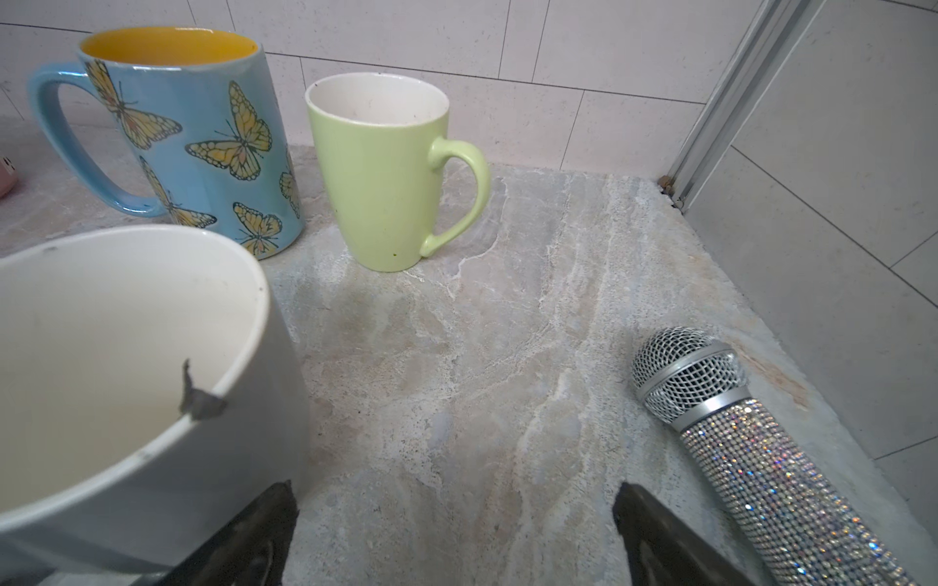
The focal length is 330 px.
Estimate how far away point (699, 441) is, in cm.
15.9
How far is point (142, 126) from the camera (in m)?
0.174
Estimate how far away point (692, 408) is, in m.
0.162
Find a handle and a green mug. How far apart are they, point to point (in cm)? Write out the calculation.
Handle: at (99, 184), depth ~ 21.8 cm
Green mug: at (392, 204), depth ~ 20.6 cm
Difference across the image ~ 19.8 cm
Depth difference = 21.8 - 20.6 = 1.2 cm
Total distance = sqrt(difference across the image**2 + depth difference**2) = sqrt(19.8**2 + 1.2**2) = 19.8 cm
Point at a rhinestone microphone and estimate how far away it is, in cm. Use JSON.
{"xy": [816, 544], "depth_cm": 12.8}
